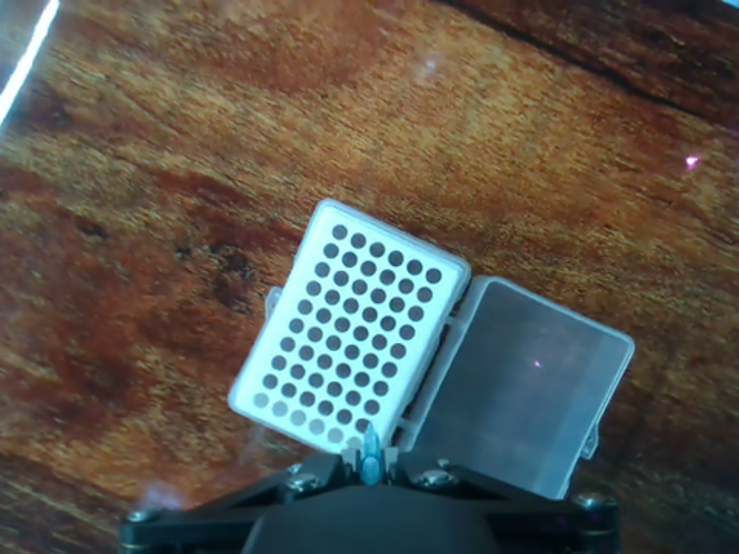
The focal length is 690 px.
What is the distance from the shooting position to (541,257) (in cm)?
40.2

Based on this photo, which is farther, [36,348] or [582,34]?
[36,348]

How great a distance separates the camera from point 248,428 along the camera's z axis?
0.416 m

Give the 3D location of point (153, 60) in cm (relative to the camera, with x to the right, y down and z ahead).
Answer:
(-12.9, -12.9, 41.7)

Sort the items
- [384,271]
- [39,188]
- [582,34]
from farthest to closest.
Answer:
[39,188] > [582,34] > [384,271]

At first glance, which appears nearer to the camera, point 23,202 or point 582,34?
point 582,34

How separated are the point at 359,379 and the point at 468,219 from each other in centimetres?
11.8

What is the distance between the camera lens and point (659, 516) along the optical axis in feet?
1.314

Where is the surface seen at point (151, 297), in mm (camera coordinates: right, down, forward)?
(-130, 12, 419)

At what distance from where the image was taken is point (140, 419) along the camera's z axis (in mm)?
421

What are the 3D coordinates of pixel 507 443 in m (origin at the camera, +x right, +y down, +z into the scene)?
(0.079, 0.096, 0.401)

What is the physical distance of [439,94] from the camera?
0.404m

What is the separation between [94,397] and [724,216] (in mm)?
383

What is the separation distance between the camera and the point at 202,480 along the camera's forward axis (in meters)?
0.419

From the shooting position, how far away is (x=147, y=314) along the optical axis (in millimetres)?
420

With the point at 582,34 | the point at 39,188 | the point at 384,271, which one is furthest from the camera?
the point at 39,188

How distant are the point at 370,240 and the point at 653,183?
17.2 cm

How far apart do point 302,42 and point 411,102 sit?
0.074 meters

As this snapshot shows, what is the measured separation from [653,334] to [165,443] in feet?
0.963

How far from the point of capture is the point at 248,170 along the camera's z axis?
16.29 inches

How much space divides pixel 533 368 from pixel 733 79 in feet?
0.655

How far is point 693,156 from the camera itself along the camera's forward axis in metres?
0.394
